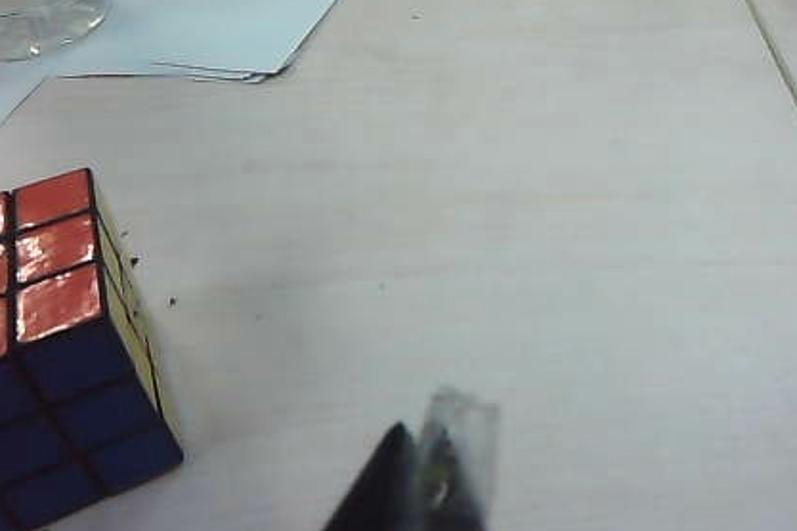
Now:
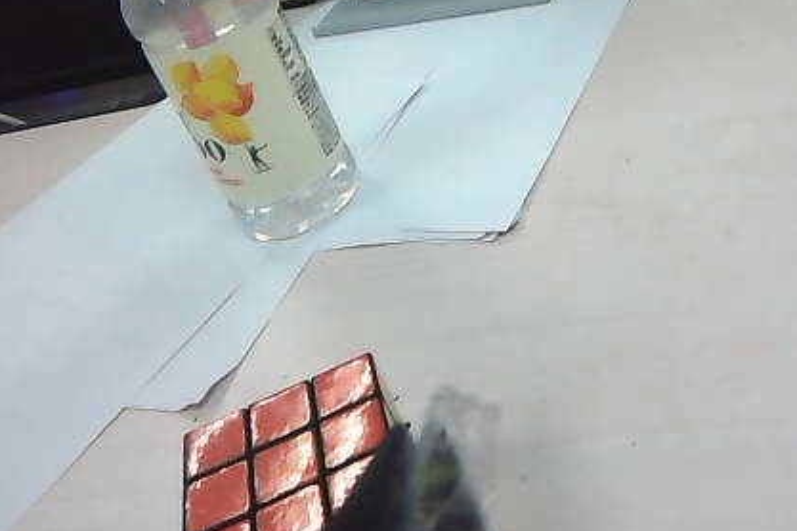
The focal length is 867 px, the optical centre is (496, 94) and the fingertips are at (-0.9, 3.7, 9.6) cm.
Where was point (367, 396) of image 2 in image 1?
[78, 212]
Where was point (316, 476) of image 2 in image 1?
[4, 292]
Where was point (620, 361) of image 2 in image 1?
[380, 208]
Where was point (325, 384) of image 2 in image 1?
[29, 197]
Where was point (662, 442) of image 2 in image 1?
[412, 286]
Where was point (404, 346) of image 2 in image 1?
[142, 181]
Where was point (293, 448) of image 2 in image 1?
out of view
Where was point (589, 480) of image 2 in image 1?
[330, 319]
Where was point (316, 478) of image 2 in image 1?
[3, 294]
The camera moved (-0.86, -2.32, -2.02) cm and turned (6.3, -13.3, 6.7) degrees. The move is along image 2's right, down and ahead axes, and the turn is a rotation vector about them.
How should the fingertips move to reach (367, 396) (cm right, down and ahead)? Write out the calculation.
In image 1: (78, 212)
Lens distortion: small
Without the rotation = (78, 212) rotated by (-6.3, 13.3, -6.7) degrees = (319, 333)
Shift in y = 333 - 396 = -63 px
Pixels from centre = 333 - 94 = 239 px
Depth = (focal length * move down - pixels from centre * move ahead) / shift = (867 * (-2.32) - 239 * (-2.02)) / (-63) = (-2011.44 - (-482.78)) / (-63) = -1528.66 / (-63) = 24.3 cm
Right of the camera = (x - centre x) * depth / focal length = (367 - 496) * 24.3 / 867 = -3.6 cm
Down from the camera = (y - centre y) * depth / focal length = (396 - 94) * 24.3 / 867 = 8.5 cm
From the fingertips = (right, down, depth) - fingertips = (-3.6, 8.5, 24.3) - (-0.9, 3.7, 9.6) = (-2.7, 4.8, 14.7) cm
Between the fingers? no
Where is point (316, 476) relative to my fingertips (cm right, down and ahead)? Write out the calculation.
In image 1: (4, 292)
Lens distortion: small
Without the rotation = (4, 292) rotated by (-6.3, 13.3, -6.7) degrees = (260, 414)
Shift in y = 414 - 476 = -62 px
Pixels from centre = 414 - 94 = 320 px
Depth = (focal length * move down - pixels from centre * move ahead) / shift = (867 * (-2.32) - 320 * (-2.02)) / (-62) = (-2011.44 - (-646.4)) / (-62) = -1365.04 / (-62) = 22.0 cm
Right of the camera = (x - centre x) * depth / focal length = (316 - 496) * 22.0 / 867 = -4.6 cm
Down from the camera = (y - centre y) * depth / focal length = (476 - 94) * 22.0 / 867 = 9.7 cm
From the fingertips = (right, down, depth) - fingertips = (-4.6, 9.7, 22.0) - (-0.9, 3.7, 9.6) = (-3.7, 6.0, 12.4) cm
Between the fingers? no
